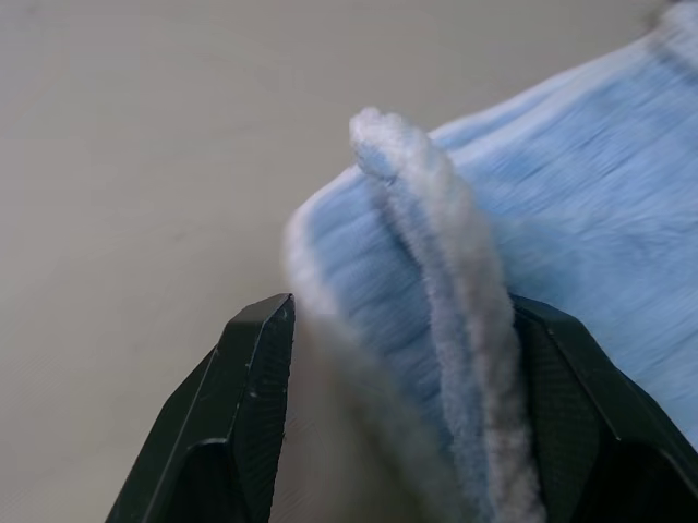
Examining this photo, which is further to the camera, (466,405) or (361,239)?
(361,239)

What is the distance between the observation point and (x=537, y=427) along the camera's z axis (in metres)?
0.071

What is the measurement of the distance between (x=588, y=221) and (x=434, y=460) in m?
0.067

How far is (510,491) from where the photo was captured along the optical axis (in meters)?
0.071

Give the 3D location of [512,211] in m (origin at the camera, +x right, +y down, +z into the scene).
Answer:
(0.040, -0.013, 0.106)

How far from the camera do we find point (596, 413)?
0.060 m

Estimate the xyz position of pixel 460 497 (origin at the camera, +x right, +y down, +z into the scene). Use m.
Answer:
(0.021, 0.043, 0.079)

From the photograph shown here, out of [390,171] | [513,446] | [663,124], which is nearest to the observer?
[513,446]

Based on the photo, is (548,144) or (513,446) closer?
(513,446)

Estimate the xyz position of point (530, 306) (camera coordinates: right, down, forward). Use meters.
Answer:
(0.032, 0.008, 0.075)

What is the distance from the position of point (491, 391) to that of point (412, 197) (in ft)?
0.130

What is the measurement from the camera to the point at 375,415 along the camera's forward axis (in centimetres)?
9.0

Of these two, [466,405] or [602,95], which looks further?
[602,95]

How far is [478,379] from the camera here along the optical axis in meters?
0.075

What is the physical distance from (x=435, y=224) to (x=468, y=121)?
0.213 feet

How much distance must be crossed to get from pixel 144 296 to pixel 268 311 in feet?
0.156

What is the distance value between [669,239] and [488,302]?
0.059 m

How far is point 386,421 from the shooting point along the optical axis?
8.8cm

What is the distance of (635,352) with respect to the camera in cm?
9.3

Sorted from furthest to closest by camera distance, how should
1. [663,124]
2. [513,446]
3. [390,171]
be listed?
[663,124] > [390,171] > [513,446]

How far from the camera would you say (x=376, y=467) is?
0.085 m

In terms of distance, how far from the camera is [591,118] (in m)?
0.121

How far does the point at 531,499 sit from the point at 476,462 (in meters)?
0.010
